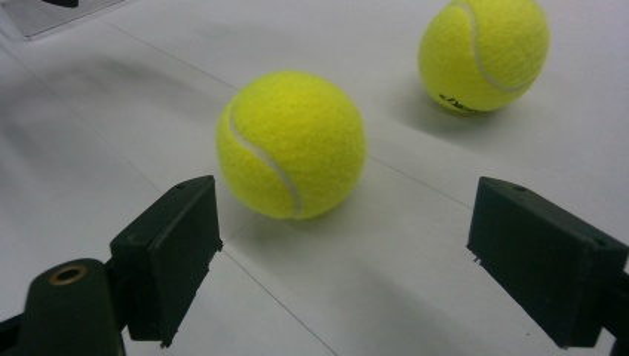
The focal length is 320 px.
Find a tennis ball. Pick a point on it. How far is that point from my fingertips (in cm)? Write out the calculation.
Where the fingertips would meet: at (339, 196), depth ≈ 11.2 cm
Tennis ball: at (290, 134), depth ≈ 12.0 cm
Ahead = object depth - fingertip depth = 12.0 - 11.2 = 0.8 cm
Right of the fingertips ≈ -1.8 cm
Down from the fingertips ≈ -2.3 cm
Straight-line distance = √(ahead² + right² + down²) = √(0.8² + (-1.8)² + (-2.3)²) = 3.0 cm
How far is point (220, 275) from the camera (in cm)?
14.7
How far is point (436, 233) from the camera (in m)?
0.151
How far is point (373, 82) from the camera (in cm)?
23.5
